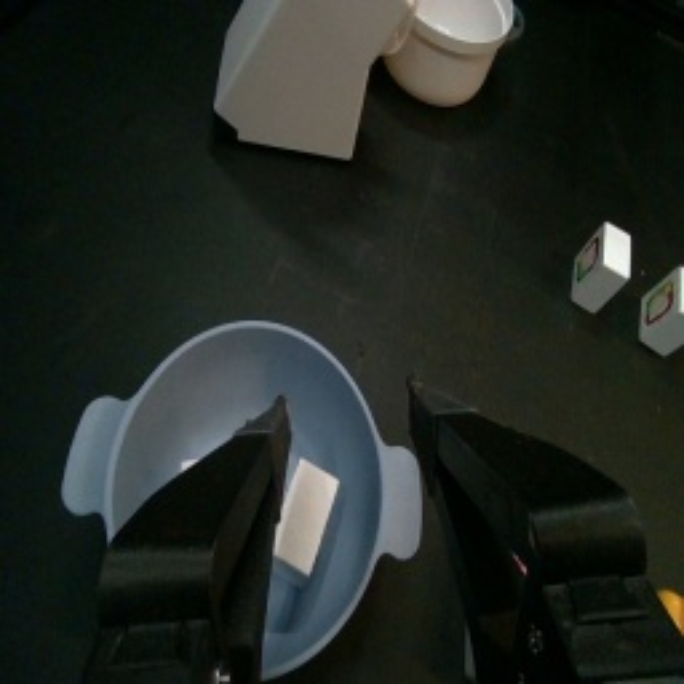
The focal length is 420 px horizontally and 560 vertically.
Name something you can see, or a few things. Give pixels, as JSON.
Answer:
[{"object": "blue bowl", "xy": [191, 458]}]

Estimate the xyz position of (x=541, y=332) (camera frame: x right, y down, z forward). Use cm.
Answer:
(15.3, -0.7, 32.2)

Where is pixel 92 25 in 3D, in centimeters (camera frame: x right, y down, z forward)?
(-21.5, -20.5, 35.5)

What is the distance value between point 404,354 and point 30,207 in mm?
269

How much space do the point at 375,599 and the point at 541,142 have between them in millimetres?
350

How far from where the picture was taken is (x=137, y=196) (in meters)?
0.303

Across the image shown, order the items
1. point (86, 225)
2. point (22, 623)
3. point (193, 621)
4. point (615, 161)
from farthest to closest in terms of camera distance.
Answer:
point (615, 161), point (86, 225), point (22, 623), point (193, 621)

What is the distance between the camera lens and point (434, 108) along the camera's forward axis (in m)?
0.393

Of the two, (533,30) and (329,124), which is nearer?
(329,124)

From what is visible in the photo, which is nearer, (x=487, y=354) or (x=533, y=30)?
(x=487, y=354)

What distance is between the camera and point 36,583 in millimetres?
212

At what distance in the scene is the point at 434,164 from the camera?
1.202ft

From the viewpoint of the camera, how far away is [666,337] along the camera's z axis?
0.321m

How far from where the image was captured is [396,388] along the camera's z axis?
0.936 feet

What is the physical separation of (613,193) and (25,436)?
48.8 centimetres

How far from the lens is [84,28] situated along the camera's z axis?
1.153ft

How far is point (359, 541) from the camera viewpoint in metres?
0.212

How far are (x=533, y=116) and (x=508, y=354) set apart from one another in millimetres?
216
